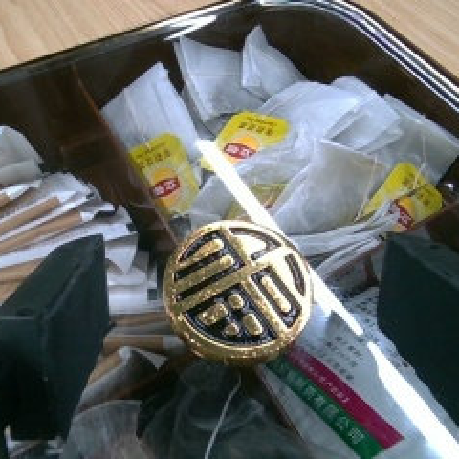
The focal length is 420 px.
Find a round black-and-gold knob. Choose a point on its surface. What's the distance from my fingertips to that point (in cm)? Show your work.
Where the fingertips would meet: pixel (240, 253), depth ≈ 11.2 cm
Round black-and-gold knob: pixel (238, 291), depth ≈ 8.3 cm
Ahead = object depth − fingertip depth = 8.3 − 11.2 = -2.9 cm
Right of the fingertips ≈ -0.3 cm
Down from the fingertips ≈ 0.6 cm
Distance = √(ahead² + right² + down²) = √((-2.9)² + (-0.3)² + 0.6²) = 3.0 cm
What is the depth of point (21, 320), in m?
0.063
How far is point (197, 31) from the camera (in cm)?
18.4
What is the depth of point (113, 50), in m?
0.171
